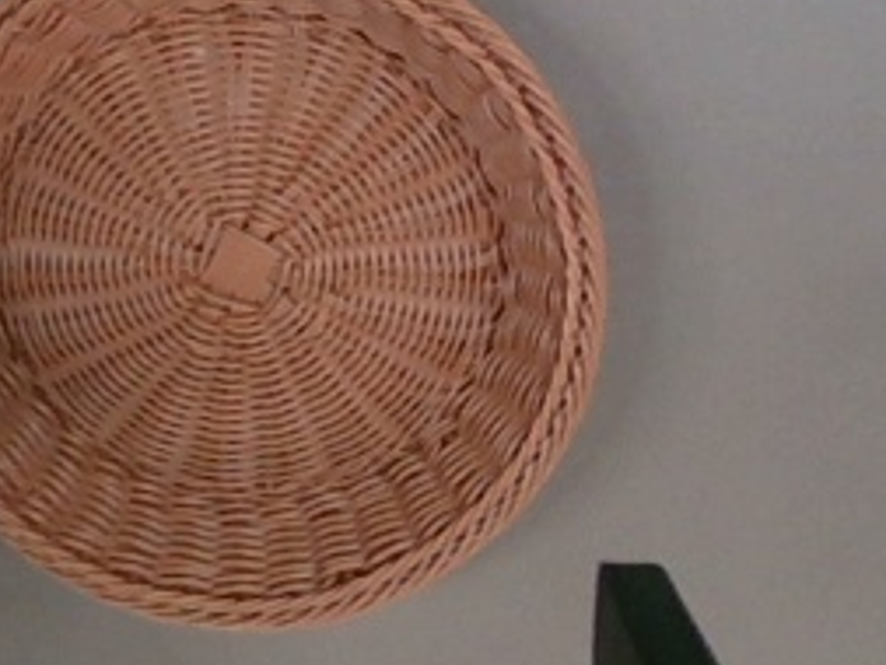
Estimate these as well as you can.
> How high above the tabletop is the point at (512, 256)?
2.3 cm
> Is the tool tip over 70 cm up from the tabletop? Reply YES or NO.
NO
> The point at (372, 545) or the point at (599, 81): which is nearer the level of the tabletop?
the point at (599, 81)
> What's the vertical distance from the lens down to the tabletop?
57.4 cm
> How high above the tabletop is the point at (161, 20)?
1.7 cm
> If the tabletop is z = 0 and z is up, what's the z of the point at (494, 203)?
2.0 cm
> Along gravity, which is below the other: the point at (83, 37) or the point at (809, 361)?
the point at (809, 361)
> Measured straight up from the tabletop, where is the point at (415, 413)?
1.8 cm
